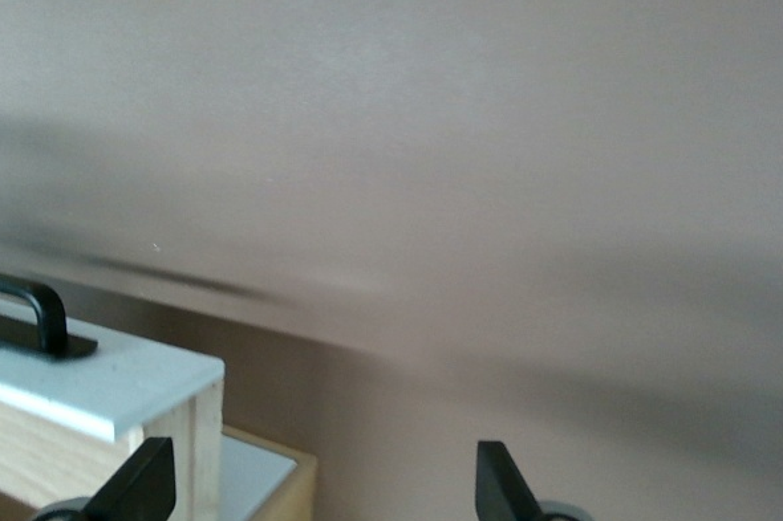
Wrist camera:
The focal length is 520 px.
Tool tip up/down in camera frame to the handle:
up
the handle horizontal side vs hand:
left
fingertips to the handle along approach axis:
9.9 centimeters
